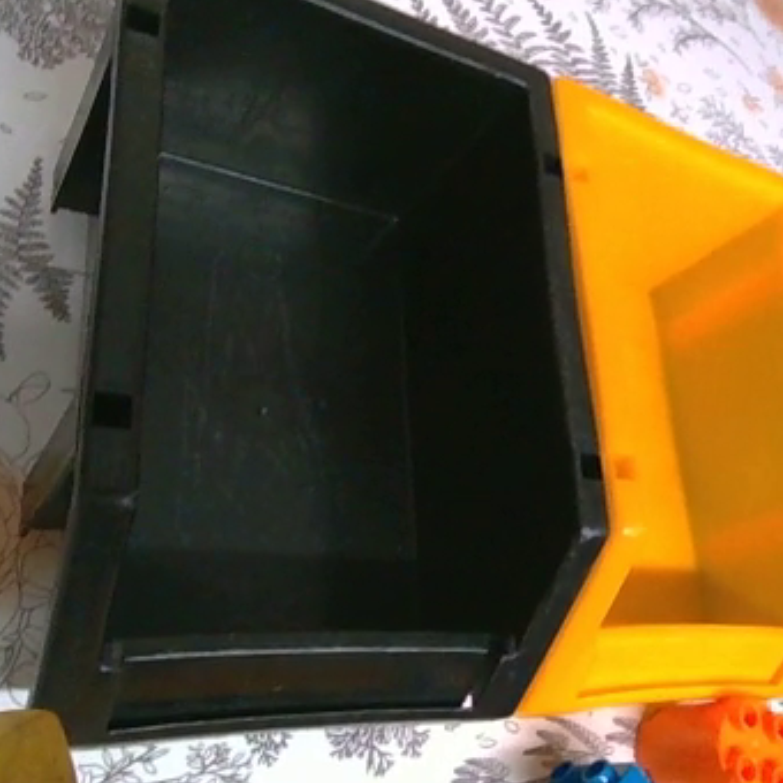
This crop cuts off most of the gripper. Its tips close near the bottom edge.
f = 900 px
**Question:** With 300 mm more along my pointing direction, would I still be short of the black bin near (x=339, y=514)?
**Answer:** No

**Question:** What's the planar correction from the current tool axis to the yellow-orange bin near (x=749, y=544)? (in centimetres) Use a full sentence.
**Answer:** Aligning the claw with the yellow-orange bin near (x=749, y=544) in the gripper's own frame takes 8.8 cm right and 11.0 cm down.

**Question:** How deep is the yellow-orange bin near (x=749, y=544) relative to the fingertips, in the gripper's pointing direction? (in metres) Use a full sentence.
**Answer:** In the gripper's forward direction, the gap from the tips to the yellow-orange bin near (x=749, y=544) measures 0.201 m.

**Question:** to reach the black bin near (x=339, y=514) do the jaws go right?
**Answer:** No

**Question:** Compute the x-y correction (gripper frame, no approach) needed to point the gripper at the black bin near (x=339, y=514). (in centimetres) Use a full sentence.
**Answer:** To center the black bin near (x=339, y=514) on the tool axis, the gripper moves 4.9 cm left and 6.8 cm down.

